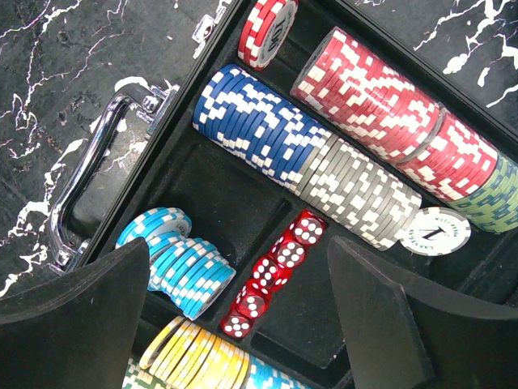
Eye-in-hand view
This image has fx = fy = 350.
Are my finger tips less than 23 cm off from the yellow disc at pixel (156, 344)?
yes

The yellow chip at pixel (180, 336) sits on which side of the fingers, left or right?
left

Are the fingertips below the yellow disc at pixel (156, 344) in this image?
no

